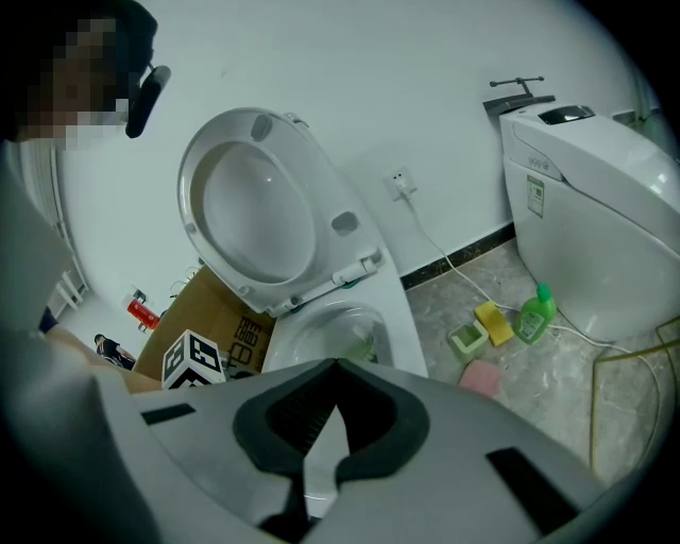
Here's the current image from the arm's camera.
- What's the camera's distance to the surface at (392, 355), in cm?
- The depth is 19.6 centimetres.
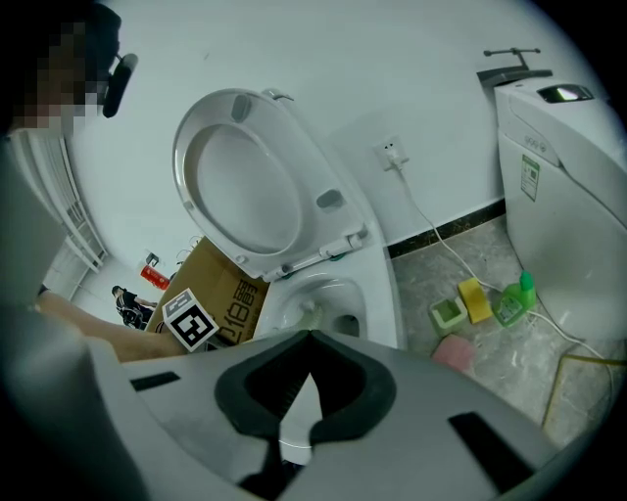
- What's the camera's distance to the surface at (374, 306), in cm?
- The depth is 20.6 centimetres.
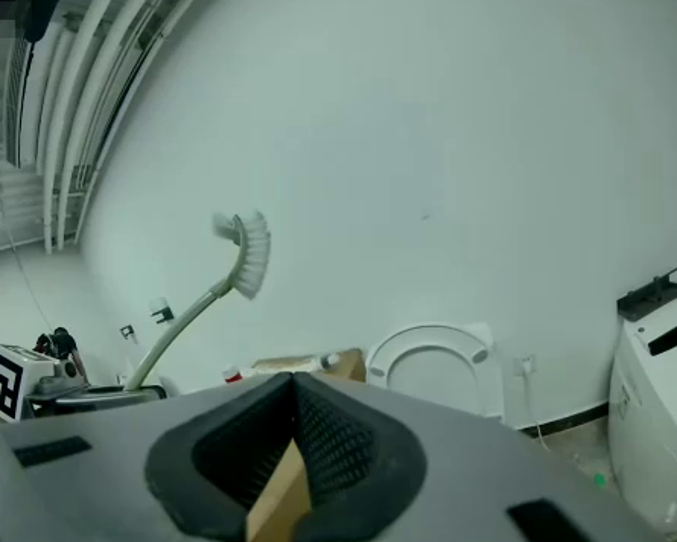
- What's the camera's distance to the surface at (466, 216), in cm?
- The depth is 62.8 centimetres.
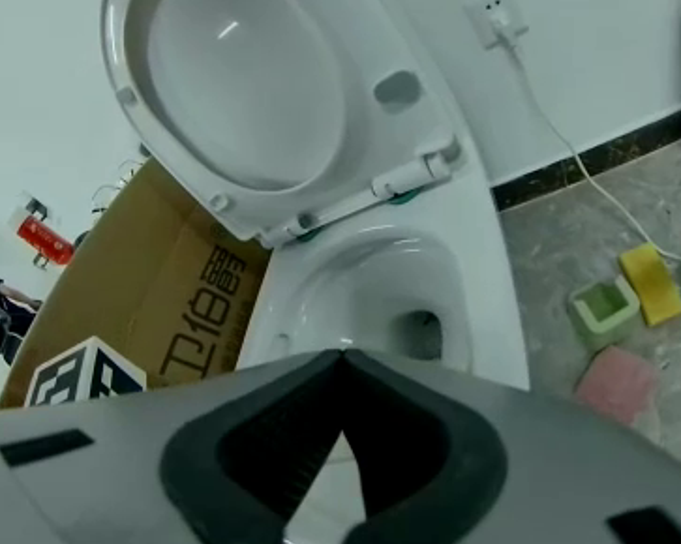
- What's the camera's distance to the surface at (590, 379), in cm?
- The depth is 38.5 centimetres.
